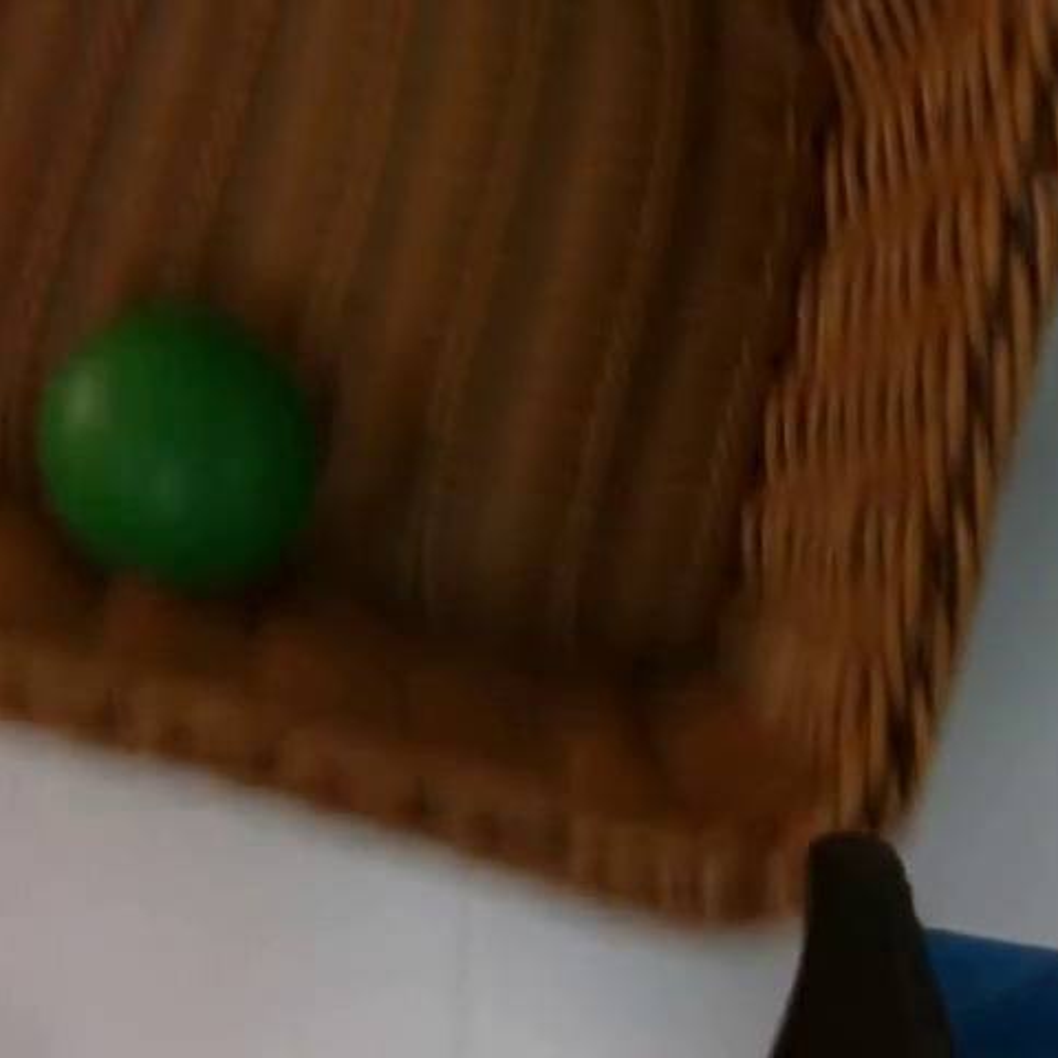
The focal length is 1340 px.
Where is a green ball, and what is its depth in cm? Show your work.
Pixel: (175, 439)
Edges: (137, 571), (220, 320)
Size in pixels = √((220 − 137)² + (571 − 320)²) = 264 px
True size ≈ 4.4 cm
Depth = focal length × true size / size in pixels = 1340 × 4.4 / 264 = 22.3 cm
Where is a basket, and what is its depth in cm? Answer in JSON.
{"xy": [655, 298], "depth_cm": 25.4}
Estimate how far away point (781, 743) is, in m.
0.222
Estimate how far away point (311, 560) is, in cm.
24.7
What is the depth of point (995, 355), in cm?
21.2
